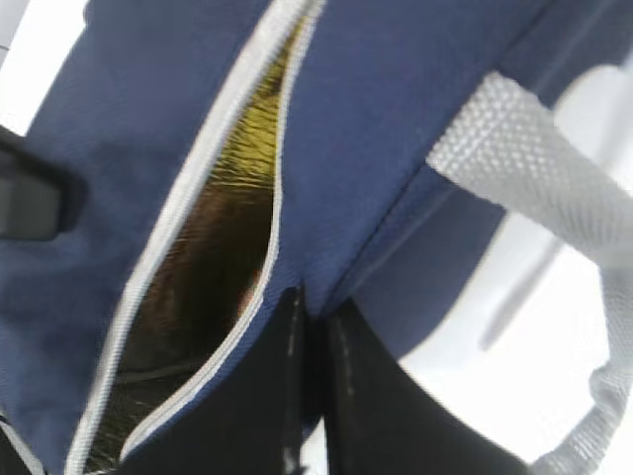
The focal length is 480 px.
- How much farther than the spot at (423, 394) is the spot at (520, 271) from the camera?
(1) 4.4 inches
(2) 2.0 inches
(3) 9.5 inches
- (3) 9.5 inches
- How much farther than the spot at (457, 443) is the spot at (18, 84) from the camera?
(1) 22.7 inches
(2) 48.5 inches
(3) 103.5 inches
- (1) 22.7 inches
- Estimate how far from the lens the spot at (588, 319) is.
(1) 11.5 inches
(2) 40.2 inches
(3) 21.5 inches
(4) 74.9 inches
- (1) 11.5 inches
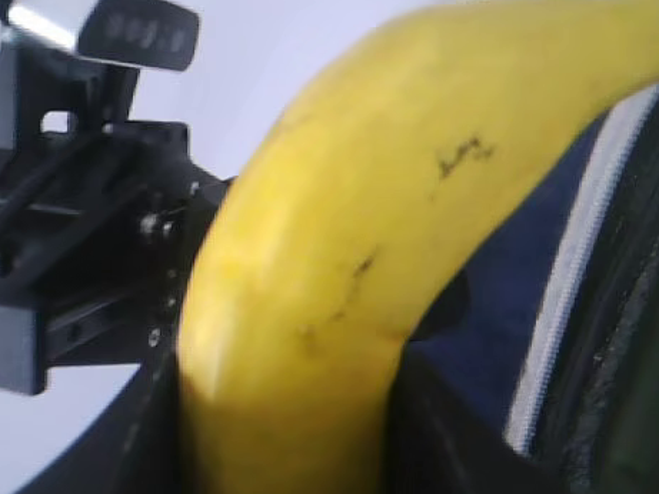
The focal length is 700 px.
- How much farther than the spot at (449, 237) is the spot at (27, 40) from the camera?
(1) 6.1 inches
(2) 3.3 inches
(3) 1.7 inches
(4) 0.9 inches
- (2) 3.3 inches
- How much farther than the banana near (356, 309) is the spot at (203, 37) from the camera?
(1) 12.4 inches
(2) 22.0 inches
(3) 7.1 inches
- (2) 22.0 inches
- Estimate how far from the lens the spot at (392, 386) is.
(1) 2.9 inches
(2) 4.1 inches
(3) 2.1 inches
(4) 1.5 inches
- (2) 4.1 inches
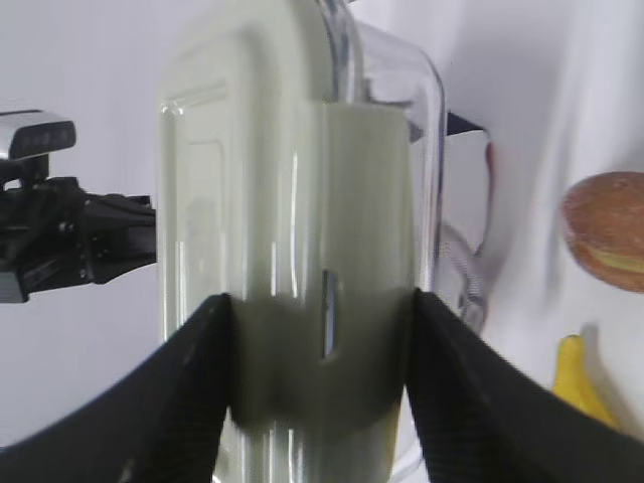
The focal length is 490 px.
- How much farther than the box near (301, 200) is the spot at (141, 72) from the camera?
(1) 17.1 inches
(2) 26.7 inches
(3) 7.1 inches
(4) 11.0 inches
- (2) 26.7 inches
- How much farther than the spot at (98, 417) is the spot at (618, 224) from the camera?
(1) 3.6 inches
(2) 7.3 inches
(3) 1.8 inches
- (2) 7.3 inches
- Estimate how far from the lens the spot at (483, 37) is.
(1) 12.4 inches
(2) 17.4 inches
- (2) 17.4 inches
